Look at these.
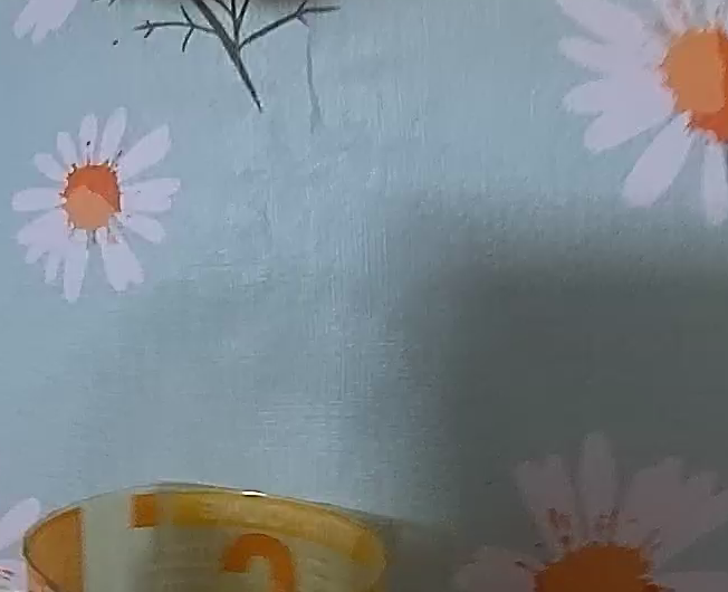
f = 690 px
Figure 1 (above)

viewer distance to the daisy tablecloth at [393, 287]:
128 mm
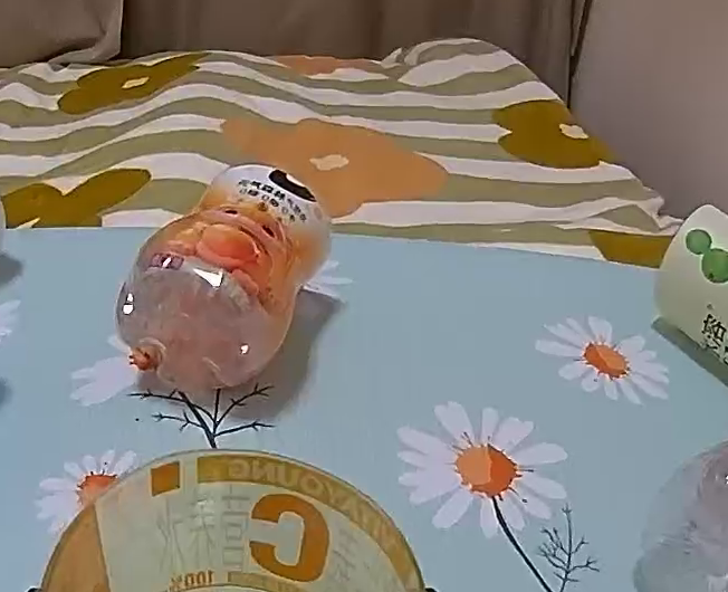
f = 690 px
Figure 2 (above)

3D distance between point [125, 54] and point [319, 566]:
1453 mm
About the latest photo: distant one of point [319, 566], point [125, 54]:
point [125, 54]
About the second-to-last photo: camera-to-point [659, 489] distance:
120 mm
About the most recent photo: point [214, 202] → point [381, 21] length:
1425 mm
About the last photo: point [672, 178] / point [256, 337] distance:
1081 mm
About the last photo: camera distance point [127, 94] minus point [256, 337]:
872 mm
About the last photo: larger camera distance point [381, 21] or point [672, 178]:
point [381, 21]
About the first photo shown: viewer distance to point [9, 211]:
143 mm
